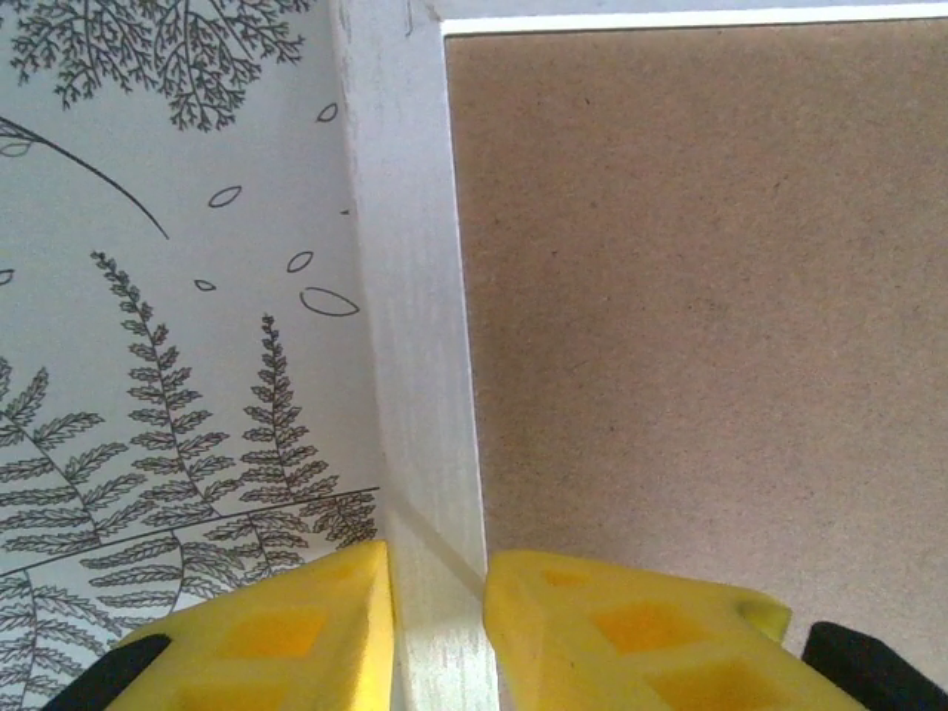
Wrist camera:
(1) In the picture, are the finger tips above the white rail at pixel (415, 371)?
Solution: No.
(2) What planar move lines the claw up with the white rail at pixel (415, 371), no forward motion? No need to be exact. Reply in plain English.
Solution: To face the white rail at pixel (415, 371) head-on, the hand should translate 1 cm left and 3 cm up.
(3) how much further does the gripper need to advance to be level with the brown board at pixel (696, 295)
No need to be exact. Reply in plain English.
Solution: Ignoring sideways offset, the brown board at pixel (696, 295) is ahead of the fingertips along the approach axis by 2 cm.
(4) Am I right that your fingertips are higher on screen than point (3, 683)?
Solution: Yes.
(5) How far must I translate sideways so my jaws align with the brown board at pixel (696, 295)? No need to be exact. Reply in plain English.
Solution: The lateral move that lines the hand up with the brown board at pixel (696, 295) is 3 cm right.
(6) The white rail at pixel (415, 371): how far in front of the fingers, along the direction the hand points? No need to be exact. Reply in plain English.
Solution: Measured along the approach axis, the fingertips are short of the white rail at pixel (415, 371) by 1 cm.
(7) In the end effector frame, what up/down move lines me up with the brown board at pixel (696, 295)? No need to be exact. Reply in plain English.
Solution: In the end effector frame, the vertical misalignment between the approach axis and the brown board at pixel (696, 295) is 4 cm up.
